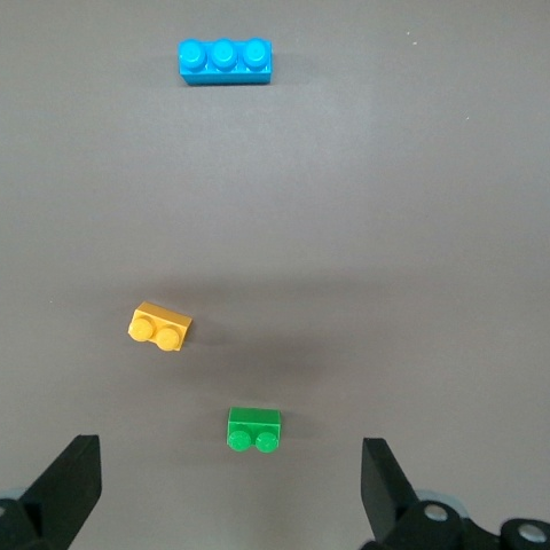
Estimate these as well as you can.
Question: Q: in the gripper's own frame, how should the end effector translate to align with the block located at (220,62), in metres? Roughly is fine.
Answer: left 0.03 m, up 0.25 m

Question: What's the distance between the gripper's fingertips and the green brick located at (251,426), in metres? Roughly is fine.
Answer: approximately 0.38 m

Question: Suppose you drive the end effector forward by 0.7 m. Would you still come up short of the block located at (220,62)? Return a boolean.
Answer: false

